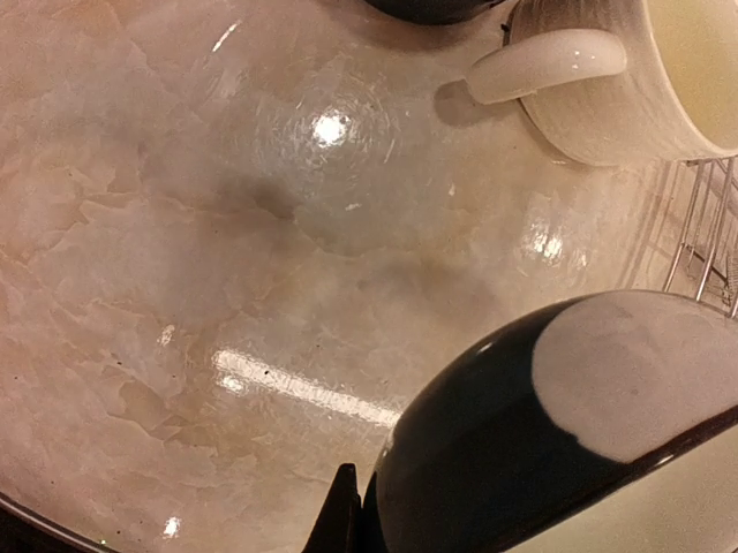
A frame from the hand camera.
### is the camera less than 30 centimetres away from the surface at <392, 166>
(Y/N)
Y.

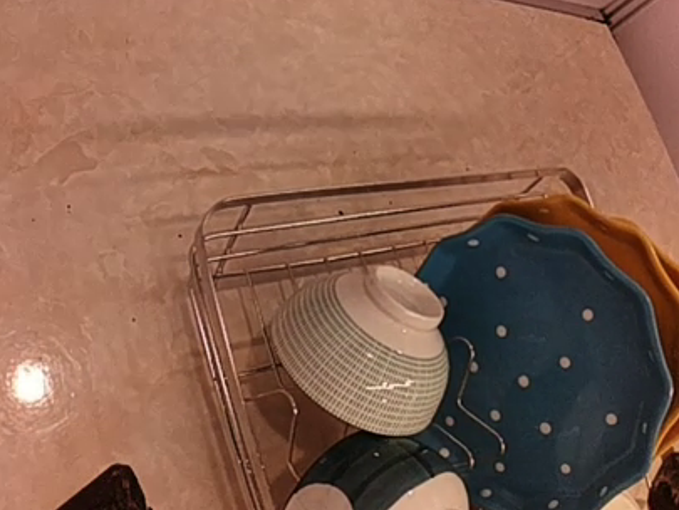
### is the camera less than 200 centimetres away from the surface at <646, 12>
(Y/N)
Y.

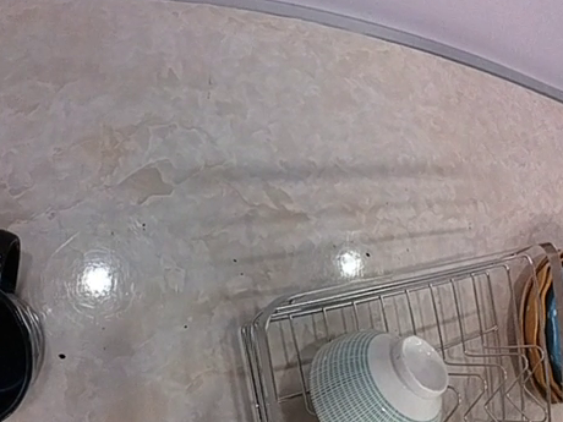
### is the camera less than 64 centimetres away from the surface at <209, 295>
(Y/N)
Y.

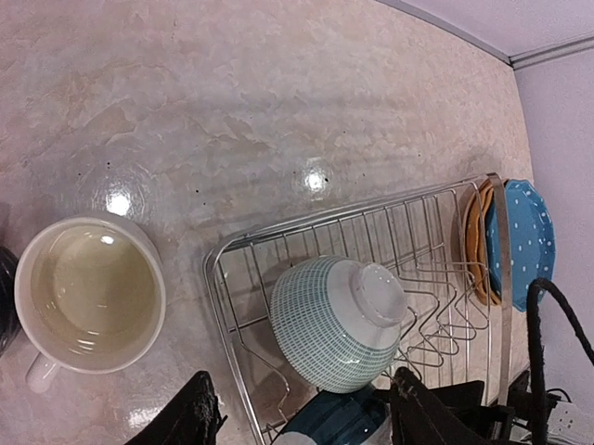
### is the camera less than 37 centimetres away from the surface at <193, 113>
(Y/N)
Y.

